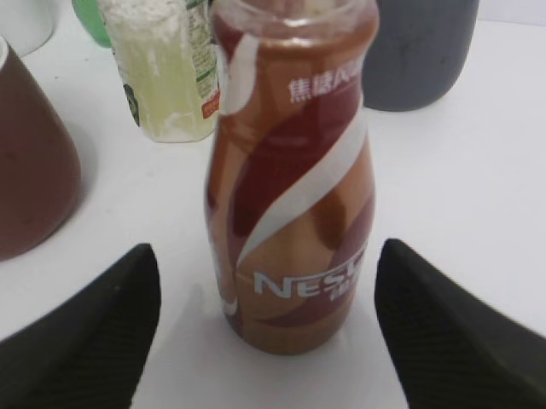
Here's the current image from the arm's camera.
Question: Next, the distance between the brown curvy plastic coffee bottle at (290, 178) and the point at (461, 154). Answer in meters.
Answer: 0.179 m.

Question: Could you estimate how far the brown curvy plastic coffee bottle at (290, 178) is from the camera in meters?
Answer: 0.103 m.

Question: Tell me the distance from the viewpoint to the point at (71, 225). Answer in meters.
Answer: 0.214 m.

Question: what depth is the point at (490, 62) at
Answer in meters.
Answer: 0.315 m.

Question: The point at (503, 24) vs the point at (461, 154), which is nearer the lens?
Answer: The point at (461, 154).

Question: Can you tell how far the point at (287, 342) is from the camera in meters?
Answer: 0.156 m.

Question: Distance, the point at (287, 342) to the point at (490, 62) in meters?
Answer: 0.270 m.

